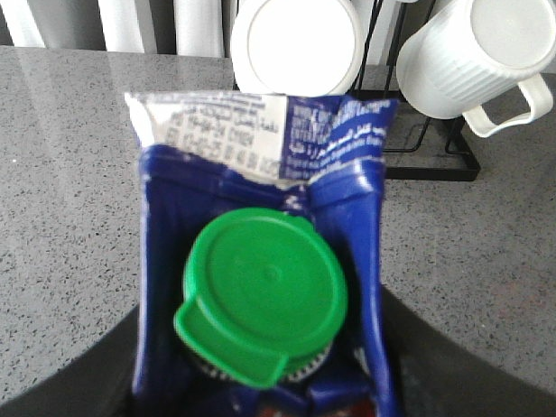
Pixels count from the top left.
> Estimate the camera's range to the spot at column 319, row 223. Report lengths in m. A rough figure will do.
0.10
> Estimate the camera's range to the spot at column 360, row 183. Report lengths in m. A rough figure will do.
0.09
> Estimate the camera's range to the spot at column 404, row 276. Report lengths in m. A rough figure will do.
0.33
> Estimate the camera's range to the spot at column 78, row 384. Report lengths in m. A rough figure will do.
0.07
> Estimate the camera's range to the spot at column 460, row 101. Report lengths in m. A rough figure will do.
0.35
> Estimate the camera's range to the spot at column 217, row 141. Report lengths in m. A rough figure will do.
0.09
